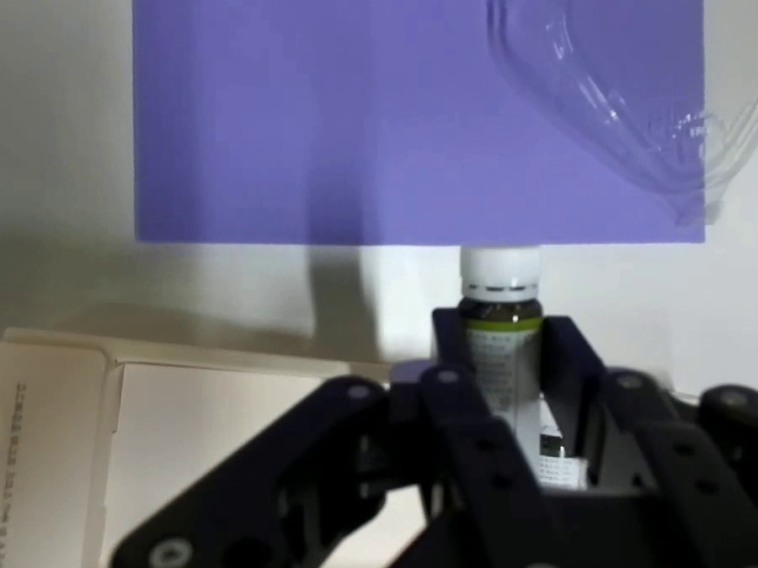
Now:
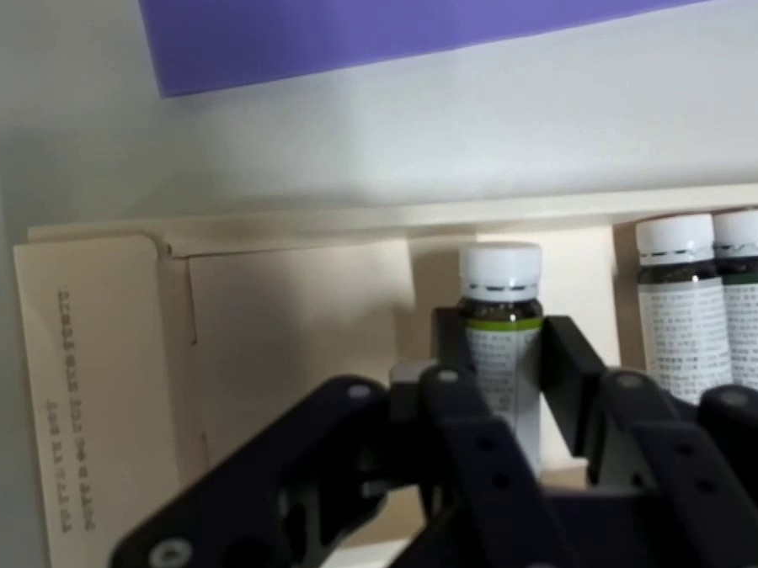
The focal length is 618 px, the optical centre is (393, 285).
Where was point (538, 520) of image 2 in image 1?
on the gripper
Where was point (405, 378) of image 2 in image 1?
on the gripper
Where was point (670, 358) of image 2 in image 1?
hidden
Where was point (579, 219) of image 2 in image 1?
hidden
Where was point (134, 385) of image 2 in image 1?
[62, 468]
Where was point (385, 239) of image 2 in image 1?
[287, 372]
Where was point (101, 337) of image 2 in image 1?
[45, 425]
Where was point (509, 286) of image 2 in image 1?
moved
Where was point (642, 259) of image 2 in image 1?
hidden
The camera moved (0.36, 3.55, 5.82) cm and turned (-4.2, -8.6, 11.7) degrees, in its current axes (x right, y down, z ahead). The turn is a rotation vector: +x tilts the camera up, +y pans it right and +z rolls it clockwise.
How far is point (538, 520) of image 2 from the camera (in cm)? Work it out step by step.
In image 1: it moves with the camera, so can't triangulate
Estimated depth ~ 7.9 cm
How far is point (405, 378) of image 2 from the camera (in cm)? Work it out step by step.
In image 1: it moves with the camera, so can't triangulate
Estimated depth ~ 14.0 cm
